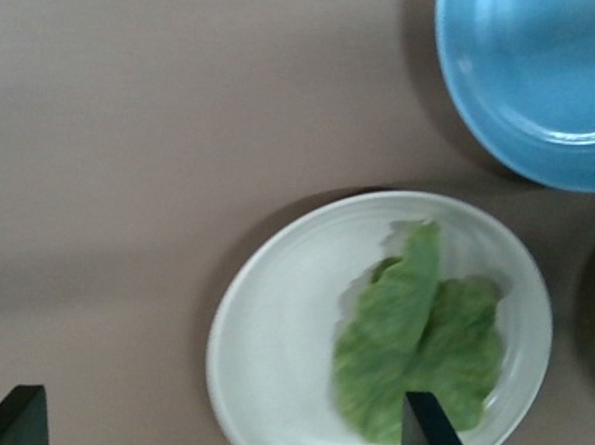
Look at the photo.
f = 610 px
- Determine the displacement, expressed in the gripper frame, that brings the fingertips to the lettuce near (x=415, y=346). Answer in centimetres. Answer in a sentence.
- Move the gripper 9.6 centimetres right, 4.1 centimetres down and 17.4 centimetres forward.
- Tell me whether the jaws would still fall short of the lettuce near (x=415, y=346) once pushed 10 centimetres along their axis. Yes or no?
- yes
